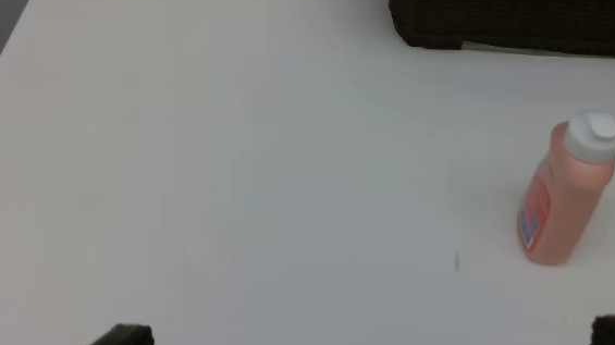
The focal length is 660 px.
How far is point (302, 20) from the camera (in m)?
0.554
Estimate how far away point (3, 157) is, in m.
0.452
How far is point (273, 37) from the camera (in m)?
0.539
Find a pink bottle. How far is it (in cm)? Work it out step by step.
Pixel: (572, 176)
Edges: (536, 172), (599, 199)
Size in the image = sqrt((599 - 536)^2 + (199 - 172)^2) = 69 px
Actual size ≈ 3.8 cm
Distance from the camera = focal length * actual size / size in the image = 660 * 3.8 / 69 = 36.3 cm
